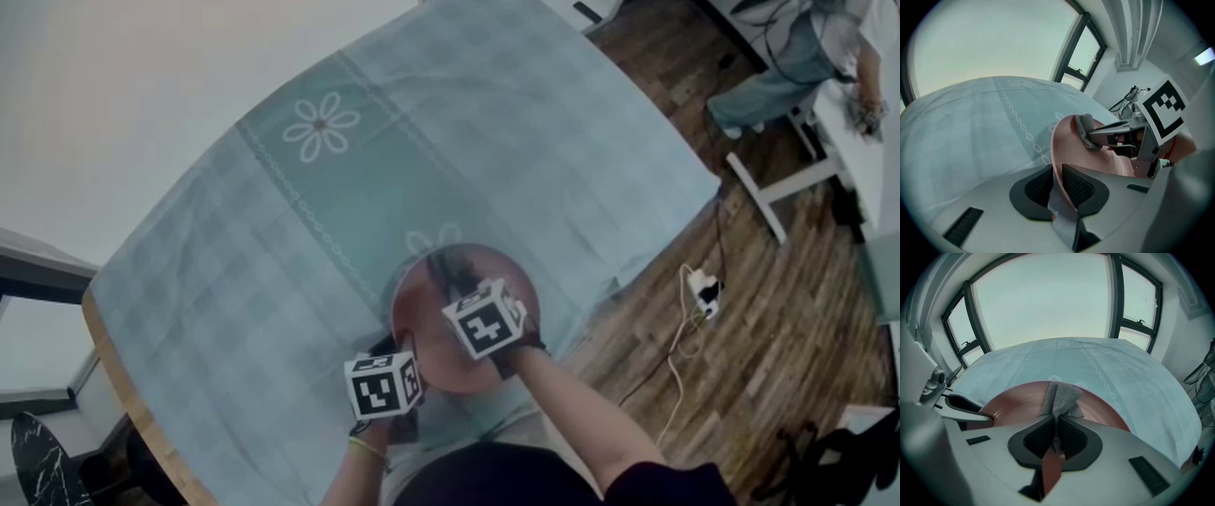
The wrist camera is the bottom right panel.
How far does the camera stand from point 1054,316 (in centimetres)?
63.9

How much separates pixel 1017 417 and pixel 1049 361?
20.2 cm

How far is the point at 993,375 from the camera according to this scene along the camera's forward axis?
24.0cm

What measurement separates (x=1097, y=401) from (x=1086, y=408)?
0.022 meters

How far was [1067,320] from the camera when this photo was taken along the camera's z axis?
676 mm

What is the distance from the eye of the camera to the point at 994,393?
0.175 m

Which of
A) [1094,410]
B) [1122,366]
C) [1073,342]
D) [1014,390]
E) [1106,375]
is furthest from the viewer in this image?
[1073,342]

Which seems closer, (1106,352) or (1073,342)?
(1106,352)

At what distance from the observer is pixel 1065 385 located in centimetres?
11.5

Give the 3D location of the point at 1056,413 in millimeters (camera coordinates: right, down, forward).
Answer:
(-1, 50, 105)

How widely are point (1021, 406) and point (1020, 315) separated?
943 mm

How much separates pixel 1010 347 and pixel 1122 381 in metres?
0.694

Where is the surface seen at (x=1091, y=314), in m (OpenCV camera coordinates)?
(0.370, -0.698, 0.611)

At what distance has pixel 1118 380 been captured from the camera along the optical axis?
169mm

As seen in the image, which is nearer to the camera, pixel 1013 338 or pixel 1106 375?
pixel 1106 375

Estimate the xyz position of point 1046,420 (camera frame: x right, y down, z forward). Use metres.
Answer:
(-0.014, 0.054, 0.090)

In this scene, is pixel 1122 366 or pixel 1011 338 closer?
pixel 1122 366

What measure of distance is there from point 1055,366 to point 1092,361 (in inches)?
5.15

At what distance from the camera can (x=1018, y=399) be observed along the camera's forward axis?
0.137 metres

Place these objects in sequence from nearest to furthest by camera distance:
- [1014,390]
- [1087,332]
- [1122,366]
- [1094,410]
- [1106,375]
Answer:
[1094,410] < [1014,390] < [1106,375] < [1122,366] < [1087,332]

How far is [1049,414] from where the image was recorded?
10.7cm

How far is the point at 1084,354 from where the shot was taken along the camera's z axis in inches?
11.18

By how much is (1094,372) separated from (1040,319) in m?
0.821
